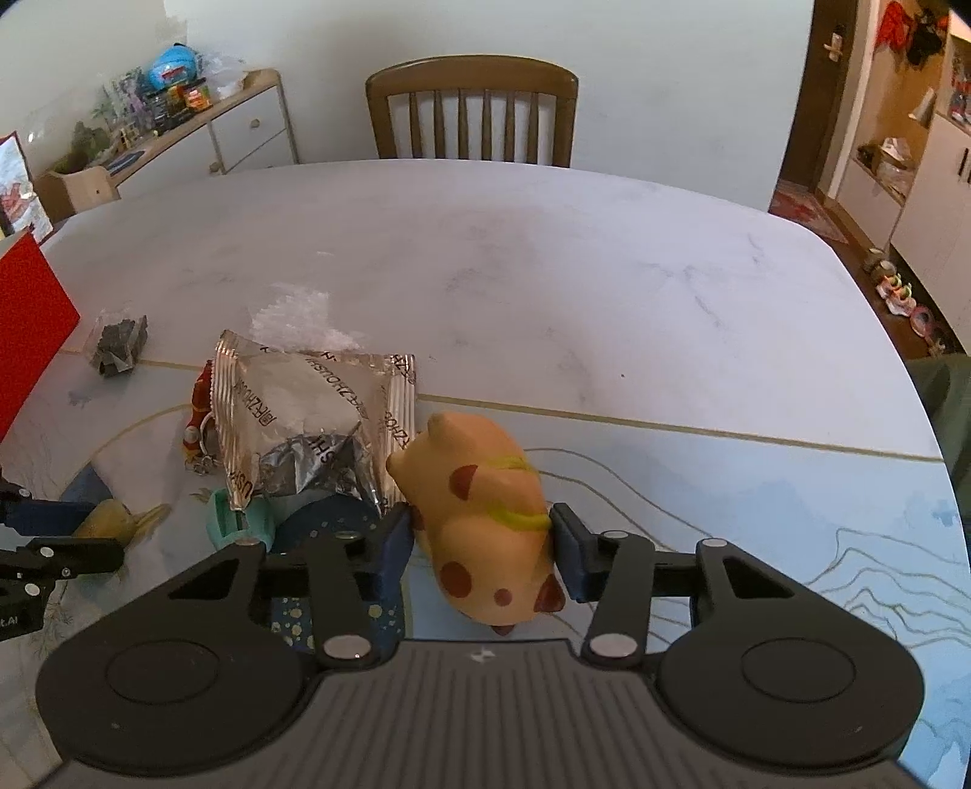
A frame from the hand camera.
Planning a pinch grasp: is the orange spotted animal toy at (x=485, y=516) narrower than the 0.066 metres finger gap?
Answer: yep
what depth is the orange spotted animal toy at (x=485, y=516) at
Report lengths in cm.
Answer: 12.1
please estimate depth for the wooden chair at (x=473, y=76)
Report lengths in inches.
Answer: 28.7
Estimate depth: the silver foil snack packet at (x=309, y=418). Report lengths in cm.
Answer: 15.9
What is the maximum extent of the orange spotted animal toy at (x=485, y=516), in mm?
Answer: 66
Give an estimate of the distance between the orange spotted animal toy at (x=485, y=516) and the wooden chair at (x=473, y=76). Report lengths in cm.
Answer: 91.1
